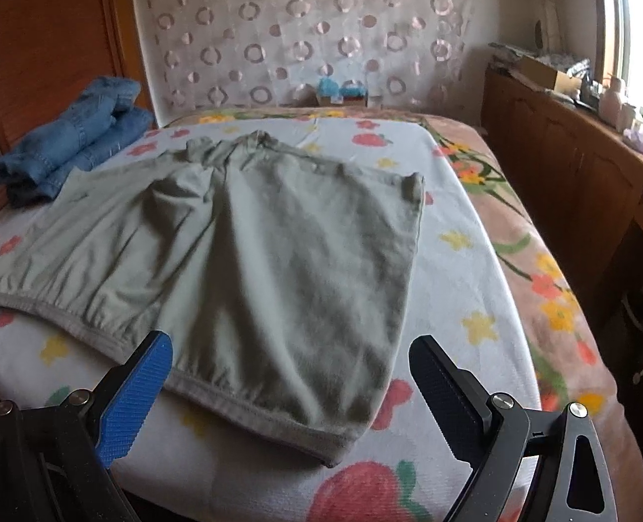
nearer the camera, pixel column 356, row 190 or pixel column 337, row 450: Pixel column 337, row 450
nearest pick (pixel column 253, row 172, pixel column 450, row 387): Pixel column 450, row 387
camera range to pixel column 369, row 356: 14 centimetres
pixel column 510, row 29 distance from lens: 131 centimetres
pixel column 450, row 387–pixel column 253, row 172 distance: 27 centimetres
